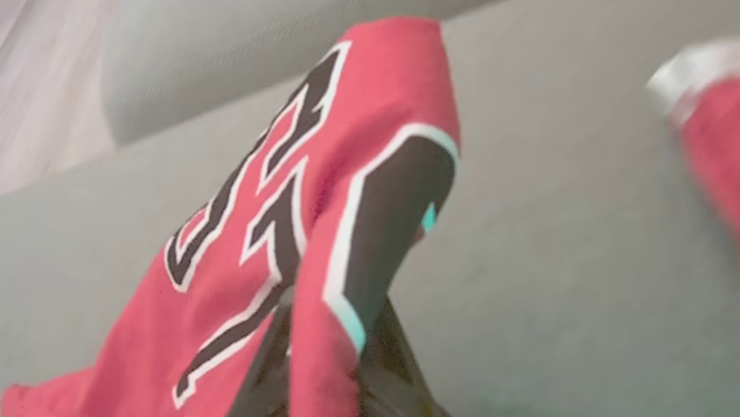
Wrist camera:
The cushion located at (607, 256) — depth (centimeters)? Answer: roughly 19.8 centimeters
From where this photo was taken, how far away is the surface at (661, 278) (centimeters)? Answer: roughly 18.8 centimeters
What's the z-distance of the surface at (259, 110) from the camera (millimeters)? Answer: roughly 355 millimeters
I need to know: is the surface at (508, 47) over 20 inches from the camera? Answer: no
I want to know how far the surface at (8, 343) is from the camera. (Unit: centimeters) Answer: roughly 28.4 centimeters
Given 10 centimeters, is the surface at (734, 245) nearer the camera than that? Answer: no
